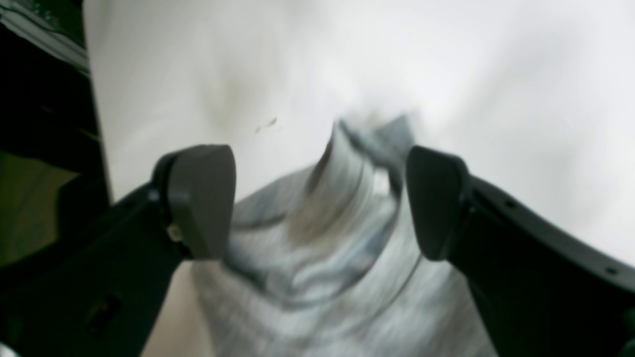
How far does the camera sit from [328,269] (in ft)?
0.688

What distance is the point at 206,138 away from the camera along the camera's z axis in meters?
0.284

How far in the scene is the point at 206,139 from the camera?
0.284 metres

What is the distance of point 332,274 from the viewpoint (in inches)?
8.24
